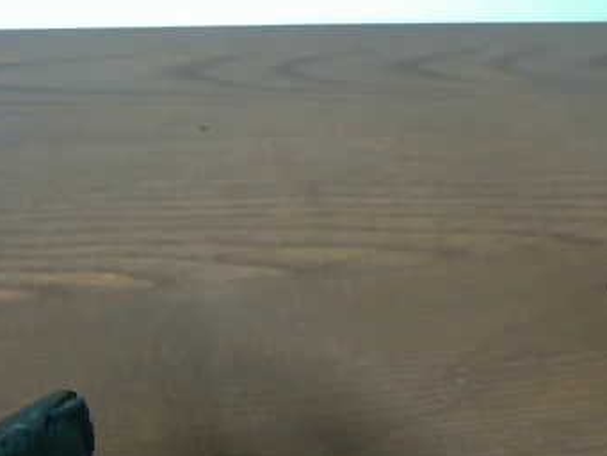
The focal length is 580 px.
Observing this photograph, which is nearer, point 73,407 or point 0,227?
point 73,407

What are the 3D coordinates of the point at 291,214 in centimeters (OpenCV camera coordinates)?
(-0.7, -0.9, 36.9)

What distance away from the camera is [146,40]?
56.4 cm

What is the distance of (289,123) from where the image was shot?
452 millimetres

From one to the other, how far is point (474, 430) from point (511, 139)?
256 millimetres

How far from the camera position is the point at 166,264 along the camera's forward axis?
1.104 ft

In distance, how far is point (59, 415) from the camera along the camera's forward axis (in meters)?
0.091

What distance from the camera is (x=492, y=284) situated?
0.323 meters

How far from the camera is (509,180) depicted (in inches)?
15.67

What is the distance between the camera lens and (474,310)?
308mm

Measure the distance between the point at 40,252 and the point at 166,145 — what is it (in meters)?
0.122

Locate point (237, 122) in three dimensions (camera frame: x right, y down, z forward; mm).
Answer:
(-49, -82, 453)

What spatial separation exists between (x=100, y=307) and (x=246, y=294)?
75 millimetres

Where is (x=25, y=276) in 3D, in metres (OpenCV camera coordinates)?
(-0.149, 0.026, 0.330)

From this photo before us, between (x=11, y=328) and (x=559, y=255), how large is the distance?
304mm

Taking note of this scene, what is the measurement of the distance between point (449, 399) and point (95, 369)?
0.549 ft

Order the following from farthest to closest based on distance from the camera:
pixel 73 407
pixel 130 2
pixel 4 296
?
pixel 130 2 → pixel 4 296 → pixel 73 407

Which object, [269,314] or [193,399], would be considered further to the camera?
[269,314]

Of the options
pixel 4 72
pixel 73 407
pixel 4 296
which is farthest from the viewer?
pixel 4 72

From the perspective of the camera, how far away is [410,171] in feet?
1.329

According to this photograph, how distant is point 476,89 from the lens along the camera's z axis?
1.641 feet

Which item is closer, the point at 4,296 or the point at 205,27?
the point at 4,296

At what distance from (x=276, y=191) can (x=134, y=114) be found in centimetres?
14.8
